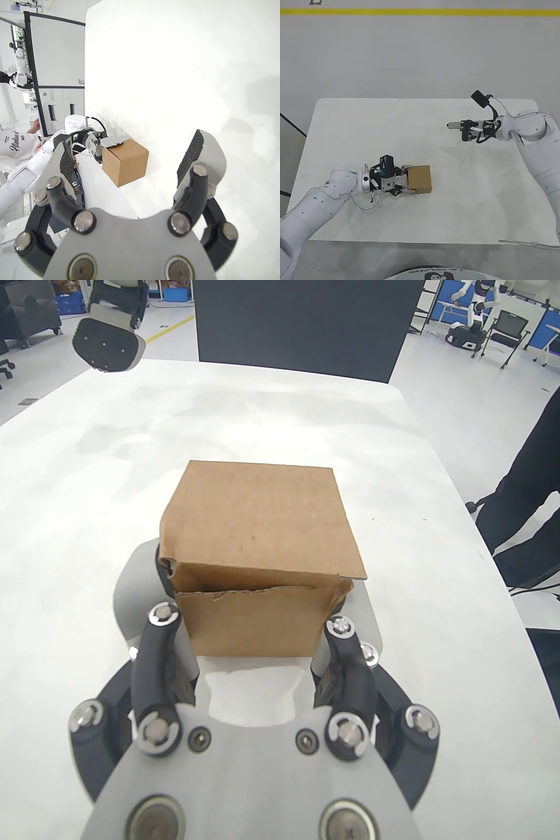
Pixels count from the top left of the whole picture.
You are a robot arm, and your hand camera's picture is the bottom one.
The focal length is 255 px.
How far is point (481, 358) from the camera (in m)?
4.044
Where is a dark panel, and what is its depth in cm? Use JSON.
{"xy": [294, 328], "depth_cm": 83.4}
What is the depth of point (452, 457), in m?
1.722
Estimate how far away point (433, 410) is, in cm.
222.7
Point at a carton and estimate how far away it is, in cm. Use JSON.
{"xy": [262, 529], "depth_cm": 10.7}
